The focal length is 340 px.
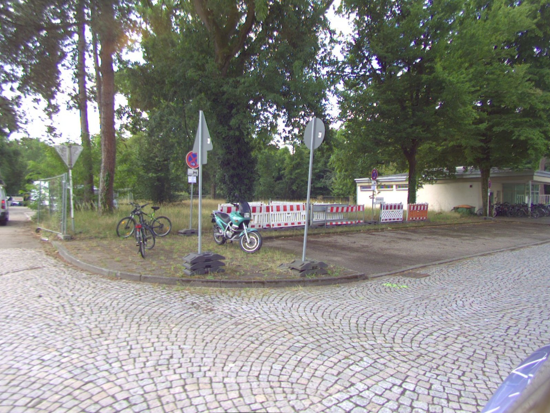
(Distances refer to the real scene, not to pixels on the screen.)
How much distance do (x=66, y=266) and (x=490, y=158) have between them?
2965 centimetres

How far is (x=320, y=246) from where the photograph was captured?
11037 mm

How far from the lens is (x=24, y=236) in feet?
38.0

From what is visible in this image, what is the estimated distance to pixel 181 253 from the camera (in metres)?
8.50

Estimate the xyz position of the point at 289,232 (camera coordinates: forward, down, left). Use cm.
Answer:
(1360, 98, -57)

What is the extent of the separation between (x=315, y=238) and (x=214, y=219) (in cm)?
450

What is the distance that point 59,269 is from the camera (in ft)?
22.4

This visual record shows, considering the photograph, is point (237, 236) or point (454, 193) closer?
point (237, 236)

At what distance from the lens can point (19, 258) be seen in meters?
7.64

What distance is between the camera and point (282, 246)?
431 inches

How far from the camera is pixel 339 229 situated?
1548 centimetres

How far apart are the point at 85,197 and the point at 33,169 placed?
389cm

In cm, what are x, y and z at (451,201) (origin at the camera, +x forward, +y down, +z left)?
(3452, -50, -1703)

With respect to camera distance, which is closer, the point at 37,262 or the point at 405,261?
the point at 37,262

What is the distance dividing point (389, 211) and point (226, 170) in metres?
9.57

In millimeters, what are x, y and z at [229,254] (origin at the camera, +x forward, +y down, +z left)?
(8526, 1158, 1143)

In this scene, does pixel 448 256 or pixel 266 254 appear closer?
pixel 266 254

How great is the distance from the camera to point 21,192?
15.5 metres

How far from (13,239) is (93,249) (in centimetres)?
445

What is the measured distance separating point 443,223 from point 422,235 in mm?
6886

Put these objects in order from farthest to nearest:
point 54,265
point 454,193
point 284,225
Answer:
1. point 454,193
2. point 284,225
3. point 54,265

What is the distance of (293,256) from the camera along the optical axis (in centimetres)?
858

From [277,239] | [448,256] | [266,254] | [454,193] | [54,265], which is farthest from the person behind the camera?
[454,193]
